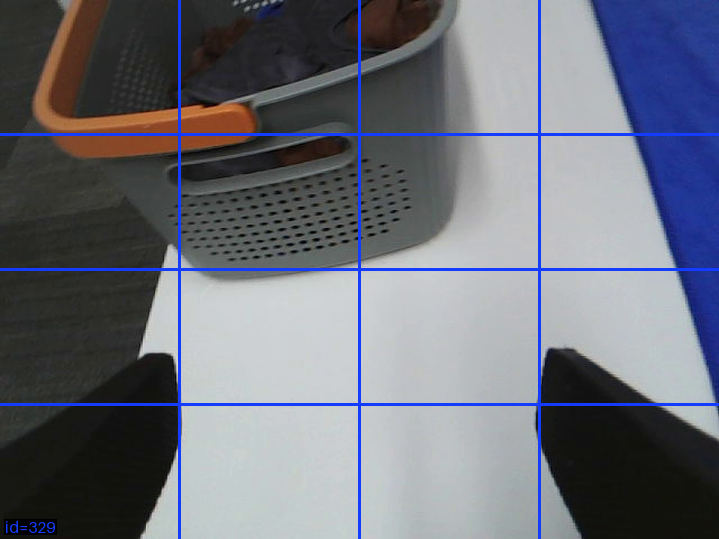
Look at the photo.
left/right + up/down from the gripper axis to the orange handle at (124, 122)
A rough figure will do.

It needs 13 cm to the left and 3 cm up.

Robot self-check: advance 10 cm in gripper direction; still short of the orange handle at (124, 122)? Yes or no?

Yes

